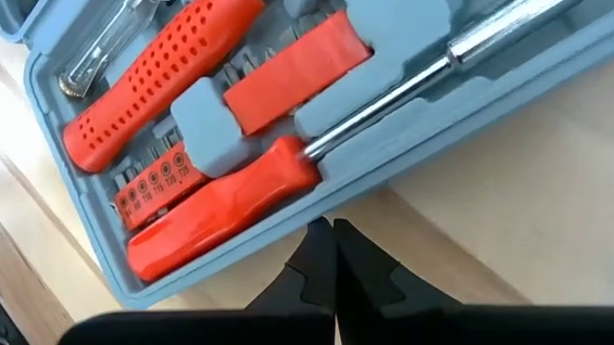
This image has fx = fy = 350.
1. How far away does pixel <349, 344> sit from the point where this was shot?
Somewhere near 82 mm.
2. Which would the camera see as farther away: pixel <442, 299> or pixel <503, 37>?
Pixel <503, 37> is more distant.
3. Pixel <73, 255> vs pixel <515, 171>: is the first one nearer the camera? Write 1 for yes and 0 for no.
0
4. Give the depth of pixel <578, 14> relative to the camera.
The depth is 88 mm.
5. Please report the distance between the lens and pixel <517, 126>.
I'd say 103 mm.
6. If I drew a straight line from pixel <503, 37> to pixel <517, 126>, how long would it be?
About 28 mm.
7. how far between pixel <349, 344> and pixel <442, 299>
~31 mm
